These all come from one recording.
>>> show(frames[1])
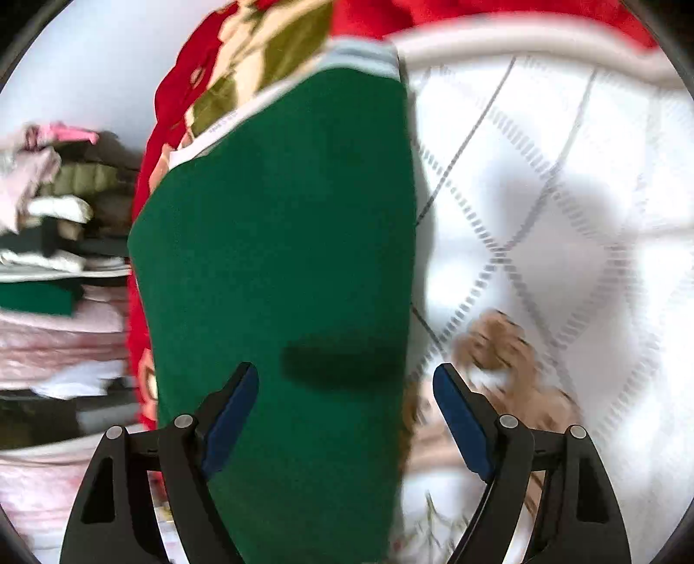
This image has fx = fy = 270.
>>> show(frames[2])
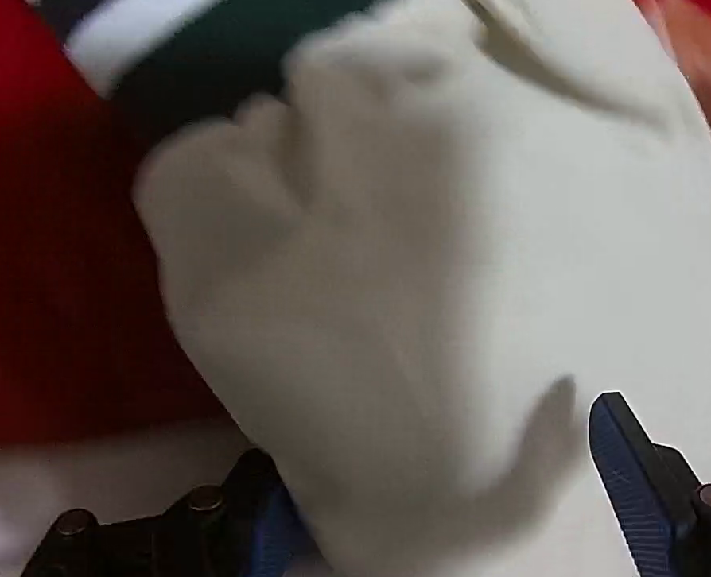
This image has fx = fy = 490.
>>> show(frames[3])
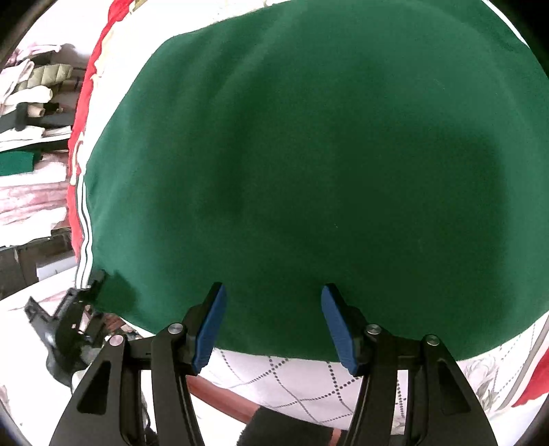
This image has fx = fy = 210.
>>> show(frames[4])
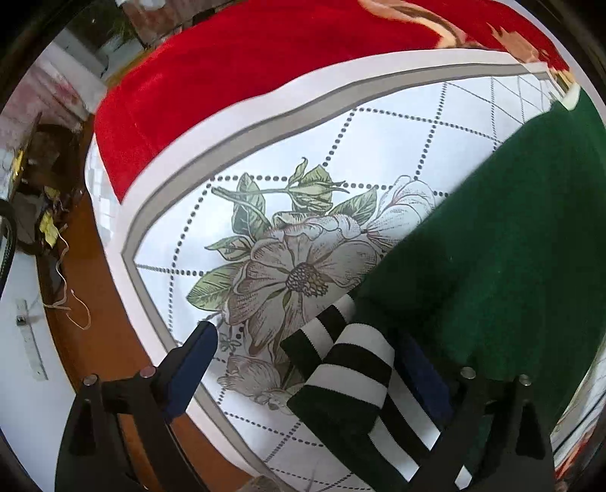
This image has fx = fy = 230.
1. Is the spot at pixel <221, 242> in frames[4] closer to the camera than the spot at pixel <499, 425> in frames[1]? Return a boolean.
false
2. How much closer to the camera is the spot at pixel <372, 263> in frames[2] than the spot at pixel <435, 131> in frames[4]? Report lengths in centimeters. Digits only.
2.4
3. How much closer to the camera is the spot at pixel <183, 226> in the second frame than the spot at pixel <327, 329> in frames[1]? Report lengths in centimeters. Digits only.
4.5
